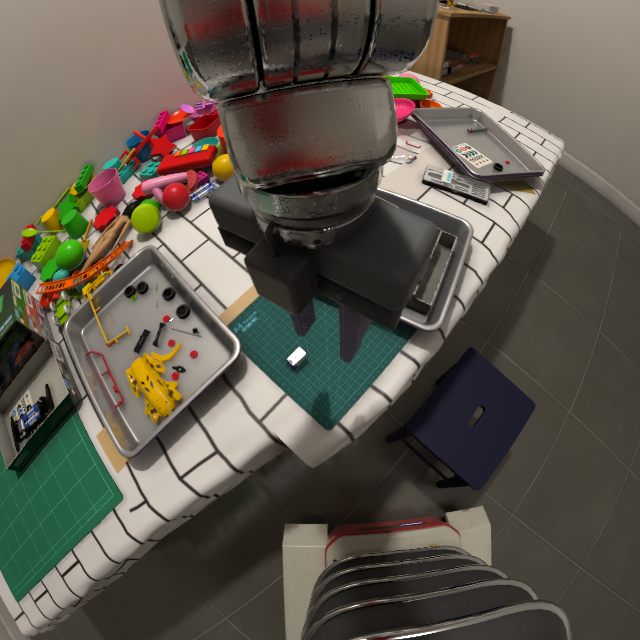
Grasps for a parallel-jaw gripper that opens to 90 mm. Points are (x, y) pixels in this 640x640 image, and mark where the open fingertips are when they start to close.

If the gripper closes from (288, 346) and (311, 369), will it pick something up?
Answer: Yes

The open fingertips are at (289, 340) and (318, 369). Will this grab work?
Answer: Yes

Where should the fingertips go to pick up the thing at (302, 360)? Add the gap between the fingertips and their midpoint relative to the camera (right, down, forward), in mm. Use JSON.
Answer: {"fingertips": [[286, 350], [307, 370]], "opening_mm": 41, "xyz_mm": [-32, 56, 435]}

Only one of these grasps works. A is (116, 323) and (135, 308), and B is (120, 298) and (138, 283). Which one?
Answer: B

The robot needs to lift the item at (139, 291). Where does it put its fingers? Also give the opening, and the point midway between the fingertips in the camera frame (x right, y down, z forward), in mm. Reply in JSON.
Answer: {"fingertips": [[123, 300], [151, 281]], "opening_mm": 66, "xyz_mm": [-336, -54, 515]}

